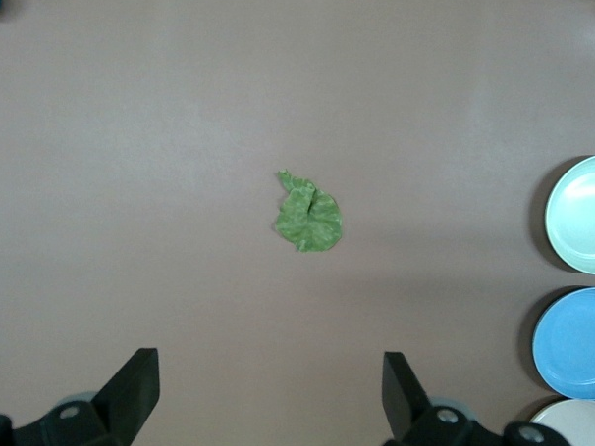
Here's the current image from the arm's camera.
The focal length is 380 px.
Is the gap between the camera and the spot at (x=565, y=288) smaller than 87 centimetres? Write 1 for yes and 0 for no.
1
Is the gap between the camera and the spot at (x=141, y=208) smaller than 40 centimetres? Write 1 for yes and 0 for no.
0
Is the gap between the camera and the spot at (x=272, y=181) smaller than 30 centimetres? Write 1 for yes and 0 for no.
0
Is the gap between the camera and the spot at (x=575, y=205) smaller than 100 centimetres? Write 1 for yes and 0 for no.
1
Is the gap between the camera and the spot at (x=114, y=357) smaller than 200 centimetres? Write 1 for yes and 0 for no.
1
Is the gap between the camera and the spot at (x=135, y=183) smaller than 50 centimetres? Write 1 for yes and 0 for no.
0
